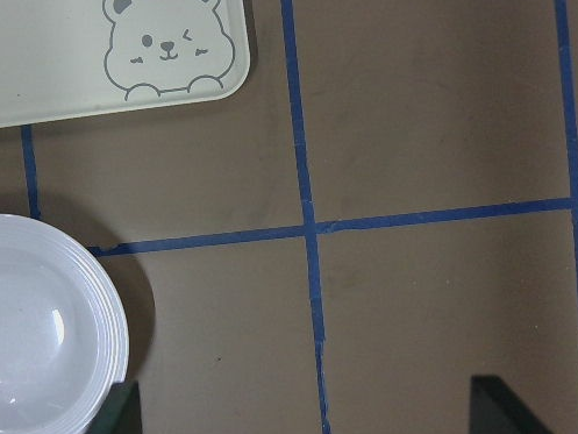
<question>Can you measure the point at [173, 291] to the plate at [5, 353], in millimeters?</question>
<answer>About 165 millimeters apart.</answer>
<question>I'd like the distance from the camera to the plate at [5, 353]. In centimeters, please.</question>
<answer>Close to 48.8 centimeters.</answer>
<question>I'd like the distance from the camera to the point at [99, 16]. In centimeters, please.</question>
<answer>Close to 46.2 centimeters.</answer>
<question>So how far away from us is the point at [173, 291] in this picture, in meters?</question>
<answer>It's 0.492 meters away.</answer>
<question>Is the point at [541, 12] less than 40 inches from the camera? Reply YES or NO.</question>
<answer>YES</answer>
